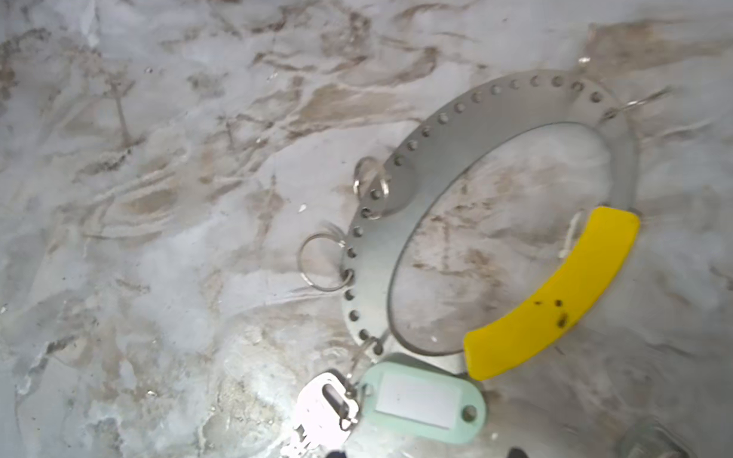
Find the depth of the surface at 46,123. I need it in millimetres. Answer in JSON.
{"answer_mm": 226}
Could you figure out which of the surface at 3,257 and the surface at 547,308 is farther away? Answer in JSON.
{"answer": "surface at 3,257"}
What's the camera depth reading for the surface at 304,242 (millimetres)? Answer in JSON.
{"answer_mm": 177}
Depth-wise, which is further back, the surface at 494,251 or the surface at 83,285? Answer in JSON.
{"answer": "surface at 83,285"}
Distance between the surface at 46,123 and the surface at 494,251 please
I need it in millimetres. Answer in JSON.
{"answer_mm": 226}
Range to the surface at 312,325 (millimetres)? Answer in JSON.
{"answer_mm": 171}
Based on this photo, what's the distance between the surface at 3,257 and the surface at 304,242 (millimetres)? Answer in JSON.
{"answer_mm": 155}
